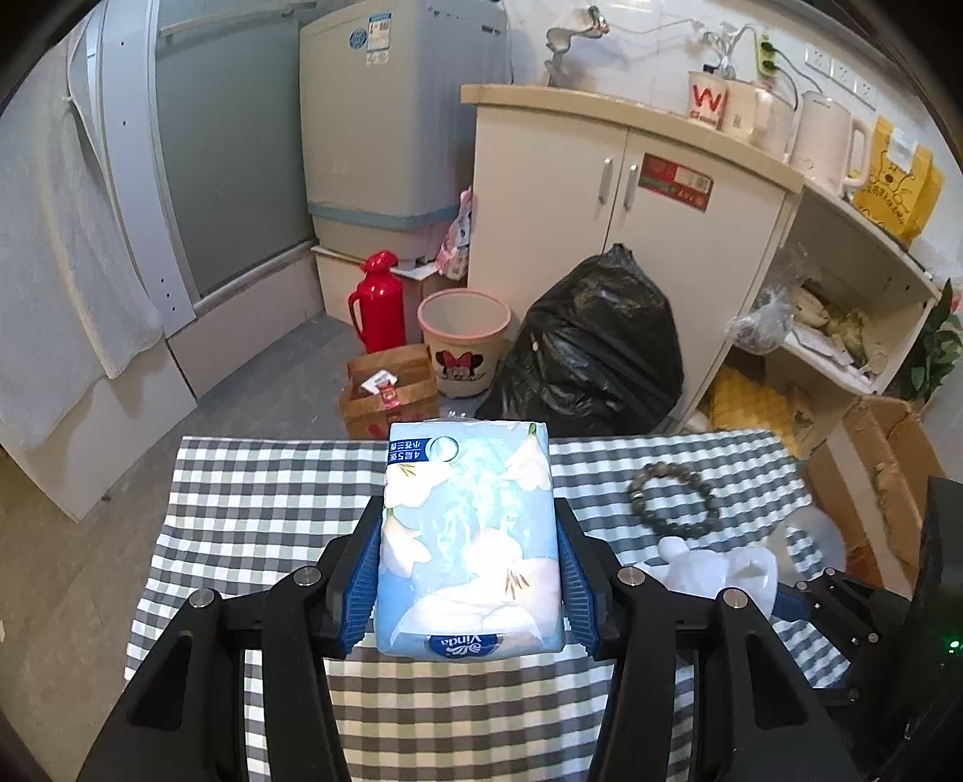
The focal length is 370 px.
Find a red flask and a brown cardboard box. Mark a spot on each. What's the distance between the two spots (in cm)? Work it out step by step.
Red flask: at (379, 297), depth ≈ 88.3 cm
Brown cardboard box: at (369, 416), depth ≈ 69.9 cm
Gap across the image ≈ 29.8 cm
Depth gap = 88.3 − 69.9 = 18.4 cm
Distance = √(gap across the image² + depth gap²) = √(29.8² + 18.4²) = 35.0 cm
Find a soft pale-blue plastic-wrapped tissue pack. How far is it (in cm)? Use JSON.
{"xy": [469, 544], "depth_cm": 9.8}
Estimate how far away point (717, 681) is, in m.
0.05
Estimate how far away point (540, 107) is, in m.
0.57
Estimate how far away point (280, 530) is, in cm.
22.5
